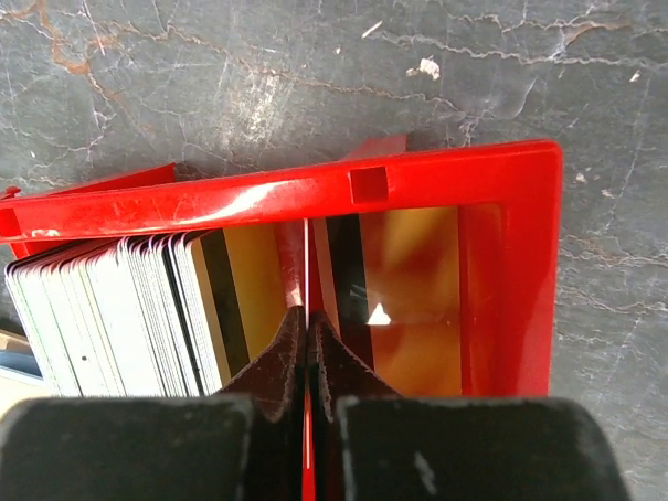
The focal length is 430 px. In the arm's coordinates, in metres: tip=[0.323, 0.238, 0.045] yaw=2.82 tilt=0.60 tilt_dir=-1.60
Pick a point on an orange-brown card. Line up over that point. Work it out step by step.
Orange-brown card: at (421, 298)
Where the gripper would land: (316, 297)
Offset right in the picture ≈ 0.040 m
Offset up in the picture ≈ 0.000 m
Picture right, in the arm's axes = (cos(yaw), sin(yaw)) = (cos(2.82), sin(2.82)) = (-0.949, 0.316)
Picture up, in the arm's axes = (-sin(yaw), cos(yaw)) = (-0.316, -0.949)
Move = offset right * picture right + offset up * picture up = 0.040 * (-0.949, 0.316) + 0.000 * (-0.316, -0.949) = (-0.038, 0.013) m
Target = tip + move = (0.323, 0.238) + (-0.038, 0.013) = (0.285, 0.251) m
Length of the move = sqrt((-0.038)^2 + 0.013^2) = 0.040 m
Lined up before moving (within 0.02 m)? 0.040 >= 0.02, so no
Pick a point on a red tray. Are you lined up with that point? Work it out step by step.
Red tray: at (293, 193)
Where the gripper would land: (316, 297)
Offset right in the picture ≈ 0.007 m, ignoring height (the point only appears left of the landing spot because of the viewpoint)
Offset up in the picture ≈ 0.049 m
Picture right, in the arm's axes = (cos(yaw), sin(yaw)) = (cos(2.82), sin(2.82)) = (-0.949, 0.316)
Picture up, in the arm's axes = (-sin(yaw), cos(yaw)) = (-0.316, -0.949)
Move = offset right * picture right + offset up * picture up = 0.007 * (-0.949, 0.316) + 0.049 * (-0.316, -0.949) = (-0.022, -0.044) m
Target = tip + move = (0.323, 0.238) + (-0.022, -0.044) = (0.301, 0.194) m
Length of the move = sqrt((-0.022)^2 + (-0.044)^2) = 0.049 m
Lined up (within 0.02 m)? 0.049 >= 0.02, so no
